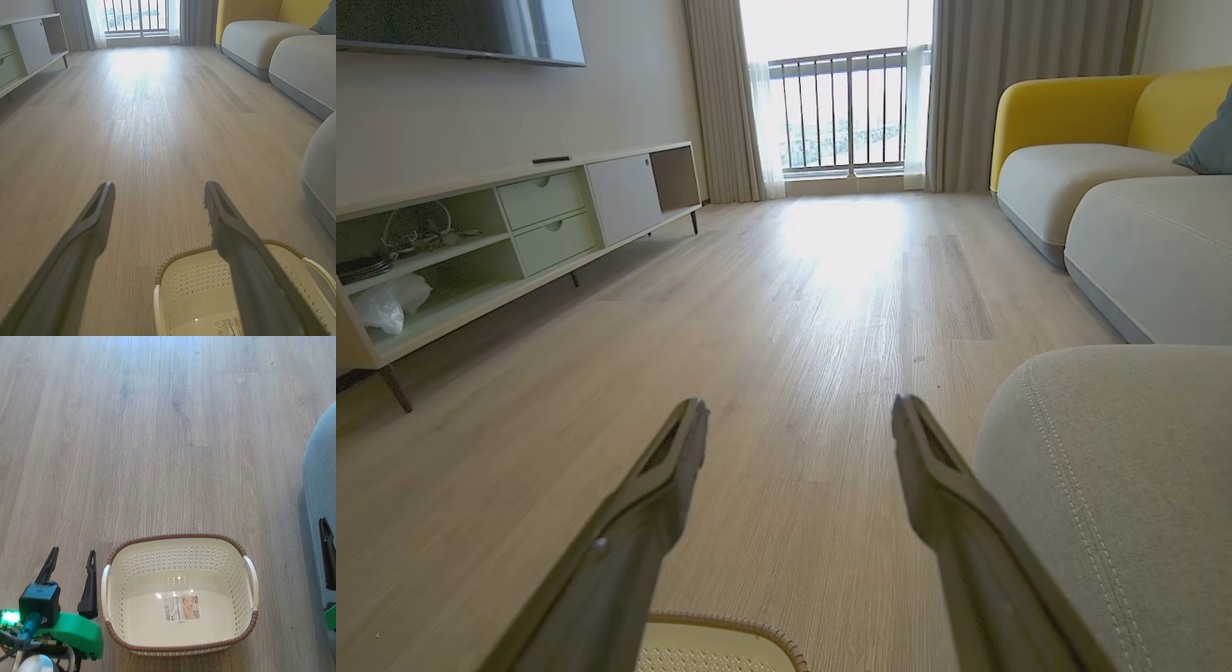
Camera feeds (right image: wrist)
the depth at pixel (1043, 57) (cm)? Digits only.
281.3
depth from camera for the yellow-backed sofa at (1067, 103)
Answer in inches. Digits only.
86.7
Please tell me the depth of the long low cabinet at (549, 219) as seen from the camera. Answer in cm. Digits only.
158.5
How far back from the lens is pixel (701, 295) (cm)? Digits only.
175.8
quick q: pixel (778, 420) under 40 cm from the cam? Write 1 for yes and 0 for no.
0
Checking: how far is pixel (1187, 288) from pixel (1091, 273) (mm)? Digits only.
421
